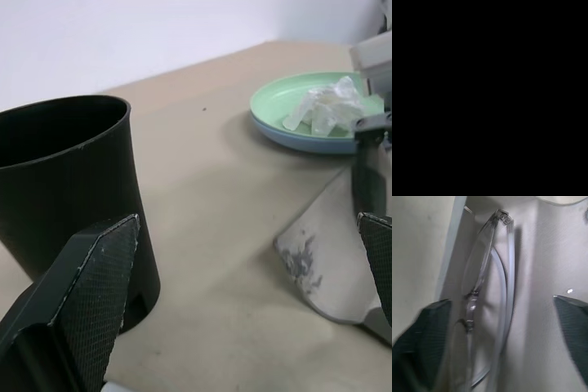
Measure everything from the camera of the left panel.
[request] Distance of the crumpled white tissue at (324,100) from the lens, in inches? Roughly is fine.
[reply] 13 in
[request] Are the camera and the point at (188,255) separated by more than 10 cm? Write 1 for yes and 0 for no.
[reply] 1
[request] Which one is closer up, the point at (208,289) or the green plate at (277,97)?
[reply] The point at (208,289)
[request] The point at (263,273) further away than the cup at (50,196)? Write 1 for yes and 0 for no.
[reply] 1
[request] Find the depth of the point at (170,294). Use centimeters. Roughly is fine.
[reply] 20 cm
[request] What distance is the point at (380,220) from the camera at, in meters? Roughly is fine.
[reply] 0.09 m
